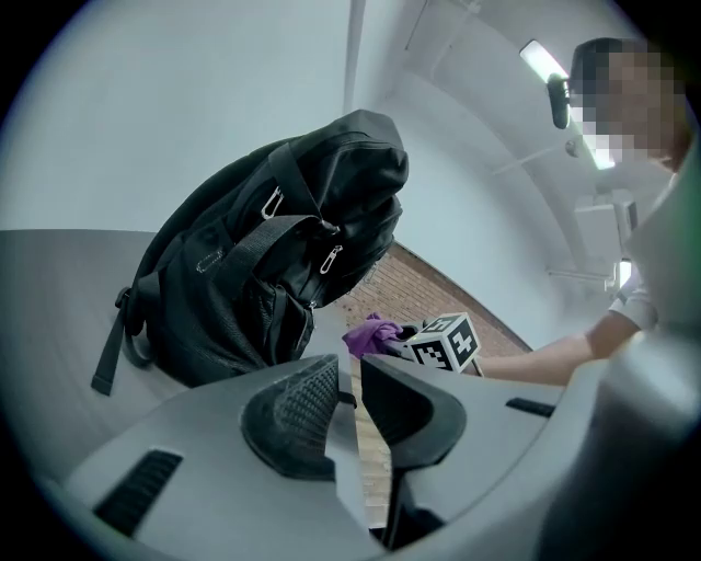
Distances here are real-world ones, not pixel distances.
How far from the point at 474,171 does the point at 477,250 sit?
102.8cm

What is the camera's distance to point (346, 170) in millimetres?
178

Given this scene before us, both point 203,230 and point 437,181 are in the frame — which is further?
point 437,181

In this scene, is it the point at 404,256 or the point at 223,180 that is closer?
the point at 223,180

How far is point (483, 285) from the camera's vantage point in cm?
185.0

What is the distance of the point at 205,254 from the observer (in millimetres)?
139

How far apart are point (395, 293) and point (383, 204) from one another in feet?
5.794

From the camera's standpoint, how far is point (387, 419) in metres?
0.079

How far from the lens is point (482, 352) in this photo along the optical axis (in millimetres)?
2086

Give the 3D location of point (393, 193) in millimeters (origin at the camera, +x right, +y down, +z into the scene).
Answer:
(60, -116, 214)

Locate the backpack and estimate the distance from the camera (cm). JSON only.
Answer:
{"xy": [263, 263], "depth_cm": 16.0}

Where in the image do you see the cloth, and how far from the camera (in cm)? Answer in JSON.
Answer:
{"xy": [370, 333], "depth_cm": 33.0}

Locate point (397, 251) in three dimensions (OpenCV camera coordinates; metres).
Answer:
(0.532, -0.287, 1.843)

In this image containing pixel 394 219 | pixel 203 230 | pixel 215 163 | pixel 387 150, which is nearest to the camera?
pixel 203 230

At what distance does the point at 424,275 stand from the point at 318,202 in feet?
6.415

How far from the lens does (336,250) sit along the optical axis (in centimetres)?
23.2

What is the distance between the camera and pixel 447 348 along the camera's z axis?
186mm

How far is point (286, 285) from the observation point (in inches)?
8.04

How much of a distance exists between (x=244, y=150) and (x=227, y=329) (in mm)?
1400
